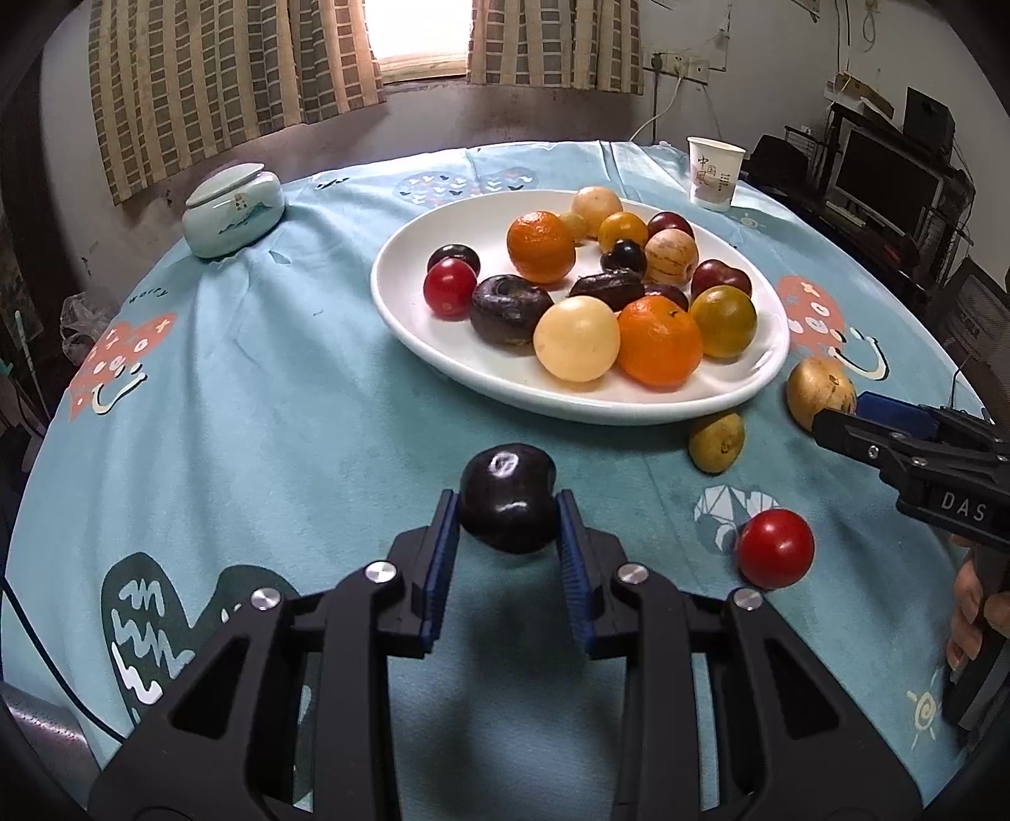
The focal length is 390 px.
To bring the pale lidded ceramic jar at x=231, y=209 to the horizontal middle of the image, push it to the right.
Distance to the camera of the pale lidded ceramic jar at x=231, y=209, compared with the dark plum at x=508, y=498: farther.
Pushing the pale lidded ceramic jar at x=231, y=209 to the red tomato at x=774, y=548 moves it, in depth from the camera, closer
The pale lidded ceramic jar at x=231, y=209 is placed, relative to the dark plum at x=508, y=498, to the left in this shot.
The dark plum at x=508, y=498 sits, compared with the red tomato at x=774, y=548, to the left in the photo.
Looking at the image, the dark plum at x=508, y=498 is positioned relative to the pale lidded ceramic jar at x=231, y=209 in this vertical direction: down.
